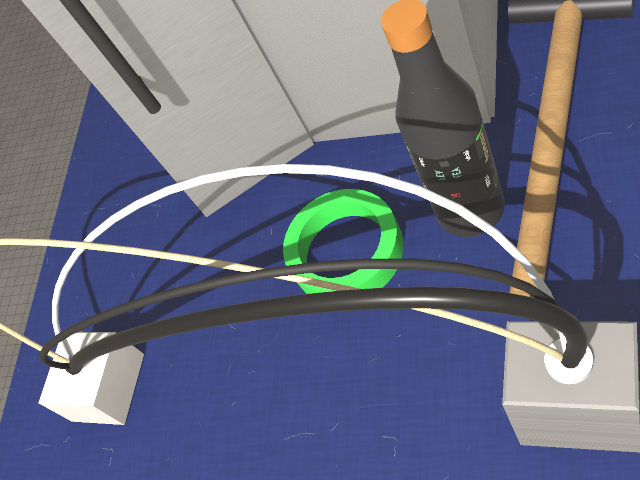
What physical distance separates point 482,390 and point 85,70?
1.277ft

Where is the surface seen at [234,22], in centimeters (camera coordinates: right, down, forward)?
(-6.9, -17.5, 66.1)

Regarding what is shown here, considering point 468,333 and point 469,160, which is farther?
point 468,333

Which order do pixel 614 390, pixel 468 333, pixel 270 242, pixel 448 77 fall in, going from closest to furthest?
pixel 614 390
pixel 448 77
pixel 468 333
pixel 270 242

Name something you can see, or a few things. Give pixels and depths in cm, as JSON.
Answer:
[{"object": "bottle", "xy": [441, 123], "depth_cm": 57.4}]

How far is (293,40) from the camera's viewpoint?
0.684m

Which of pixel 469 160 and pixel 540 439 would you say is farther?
pixel 469 160

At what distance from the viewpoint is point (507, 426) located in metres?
0.603

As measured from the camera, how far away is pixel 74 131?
2.091 m

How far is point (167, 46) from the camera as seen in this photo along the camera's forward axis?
64.7 centimetres

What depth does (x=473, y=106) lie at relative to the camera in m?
0.583

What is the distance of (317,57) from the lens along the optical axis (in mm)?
699

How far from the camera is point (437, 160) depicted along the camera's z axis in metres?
0.603

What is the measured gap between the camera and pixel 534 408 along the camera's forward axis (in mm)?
517

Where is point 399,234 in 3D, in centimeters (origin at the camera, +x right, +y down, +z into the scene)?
(6.8, -0.5, 70.3)

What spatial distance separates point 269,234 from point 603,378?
0.355 m

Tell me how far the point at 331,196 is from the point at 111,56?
236 millimetres

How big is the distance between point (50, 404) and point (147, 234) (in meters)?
0.200
